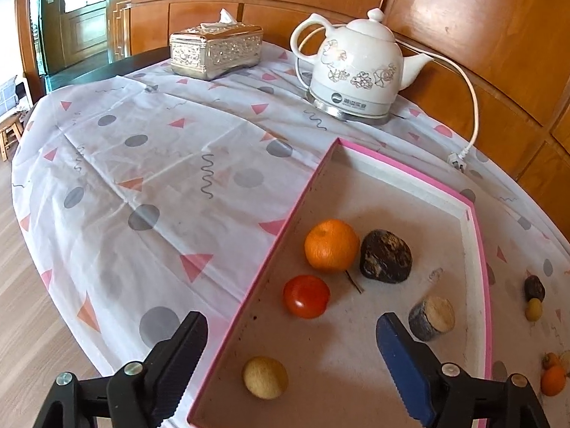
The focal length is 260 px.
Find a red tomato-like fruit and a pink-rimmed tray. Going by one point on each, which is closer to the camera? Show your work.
Red tomato-like fruit: at (306, 296), depth ≈ 16.3 cm
Pink-rimmed tray: at (480, 253), depth ≈ 21.6 cm
Compare the depths: 16.3 < 21.6
Answer: red tomato-like fruit
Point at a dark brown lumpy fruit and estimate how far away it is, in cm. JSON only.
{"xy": [385, 256], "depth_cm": 19.2}
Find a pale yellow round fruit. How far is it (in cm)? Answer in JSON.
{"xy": [264, 376], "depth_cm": 12.8}
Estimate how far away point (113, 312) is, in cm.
15.8
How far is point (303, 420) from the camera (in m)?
0.14
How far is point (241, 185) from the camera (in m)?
0.25
